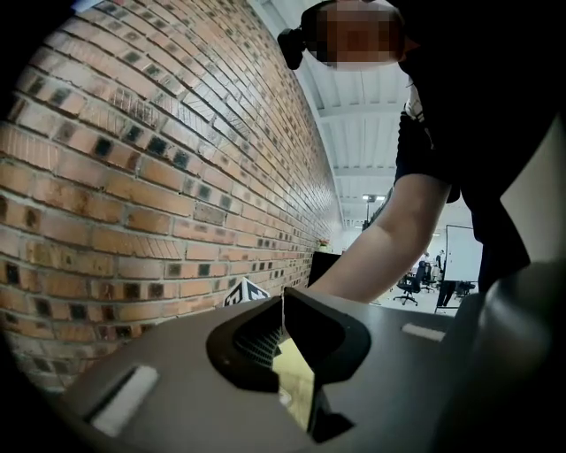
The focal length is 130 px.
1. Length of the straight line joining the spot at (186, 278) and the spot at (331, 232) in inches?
108.2 in.
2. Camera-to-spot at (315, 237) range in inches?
62.9 in.
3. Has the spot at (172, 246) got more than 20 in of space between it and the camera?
No.
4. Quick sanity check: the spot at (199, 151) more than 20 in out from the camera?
No.
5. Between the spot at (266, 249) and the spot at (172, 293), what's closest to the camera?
The spot at (172, 293).
